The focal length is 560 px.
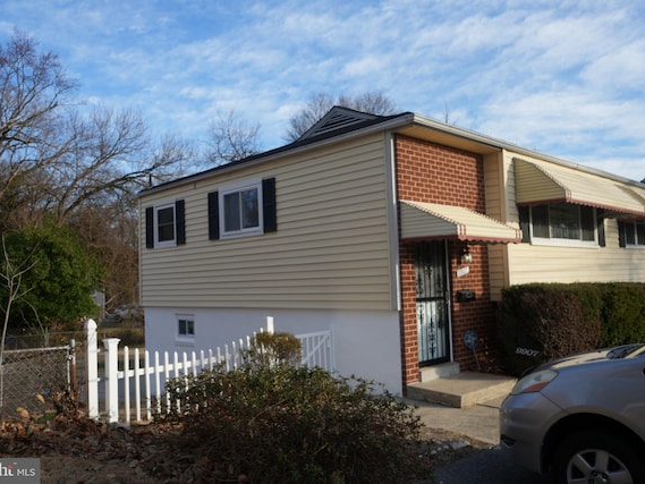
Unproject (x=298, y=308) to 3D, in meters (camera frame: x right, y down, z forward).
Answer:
(-0.41, 1.14, 9.49)

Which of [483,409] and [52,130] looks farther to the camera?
[52,130]

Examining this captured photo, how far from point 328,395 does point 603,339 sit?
20.8 feet

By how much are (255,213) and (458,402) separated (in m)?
5.09

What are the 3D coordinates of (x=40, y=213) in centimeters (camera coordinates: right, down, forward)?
(-1469, -148, 2897)

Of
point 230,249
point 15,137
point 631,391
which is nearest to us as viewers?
point 631,391

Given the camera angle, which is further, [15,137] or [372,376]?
[15,137]

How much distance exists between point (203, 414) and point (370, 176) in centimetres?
484

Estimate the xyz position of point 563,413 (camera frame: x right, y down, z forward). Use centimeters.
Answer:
(166, 117, 381)

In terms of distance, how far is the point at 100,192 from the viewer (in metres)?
32.4

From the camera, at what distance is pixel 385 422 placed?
3901 millimetres

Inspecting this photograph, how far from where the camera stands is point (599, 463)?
3.65 meters

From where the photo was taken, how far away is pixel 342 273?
870 cm

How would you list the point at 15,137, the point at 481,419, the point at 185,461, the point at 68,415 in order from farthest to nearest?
the point at 15,137
the point at 481,419
the point at 68,415
the point at 185,461

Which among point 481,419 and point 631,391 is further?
point 481,419

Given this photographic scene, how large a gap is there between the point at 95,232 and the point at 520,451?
30.5 m

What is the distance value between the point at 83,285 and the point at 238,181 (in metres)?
12.5

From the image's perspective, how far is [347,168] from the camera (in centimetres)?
865

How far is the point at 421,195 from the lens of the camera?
8.47m

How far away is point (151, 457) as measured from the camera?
445 cm

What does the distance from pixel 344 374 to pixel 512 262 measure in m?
3.40

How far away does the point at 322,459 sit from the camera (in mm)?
3676

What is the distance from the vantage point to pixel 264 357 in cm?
691
